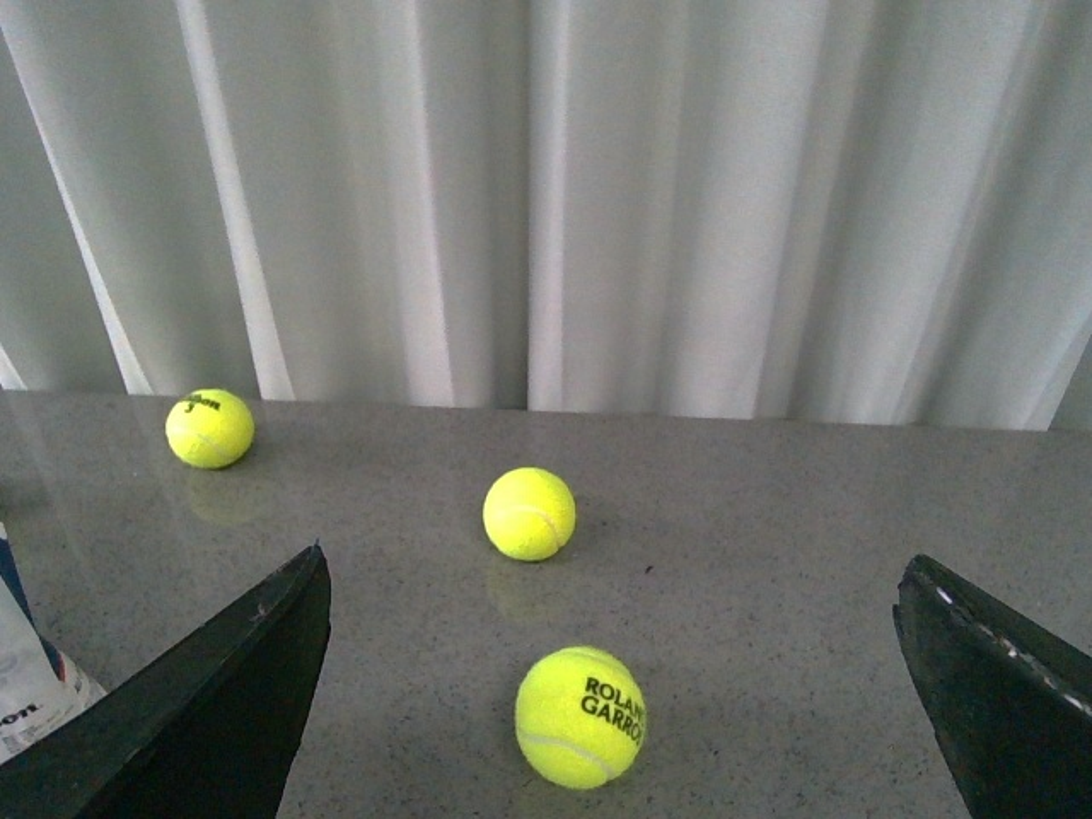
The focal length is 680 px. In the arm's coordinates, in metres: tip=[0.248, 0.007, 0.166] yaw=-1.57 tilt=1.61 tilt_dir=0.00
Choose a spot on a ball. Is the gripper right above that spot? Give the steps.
Ball: at (582, 720)
Spot straight below the gripper: below the picture
Offset right in the picture ≈ 0.005 m
Offset up in the picture ≈ 0.143 m
Picture right, in the arm's axes = (cos(yaw), sin(yaw)) = (cos(-1.57), sin(-1.57)) = (0.001, -1.000)
Picture up, in the arm's axes = (-sin(yaw), cos(yaw)) = (1.000, 0.001)
Move = offset right × picture right + offset up × picture up = 0.005 × (0.001, -1.000) + 0.143 × (1.000, 0.001) = (0.143, -0.005) m
New position = tip + move = (0.248, 0.007) + (0.143, -0.005) = (0.391, 0.002) m
Length of the move = √(0.143² + (-0.005)²) = 0.143 m
Lined up (within 0.02 m)? 0.143 ≥ 0.02, so no
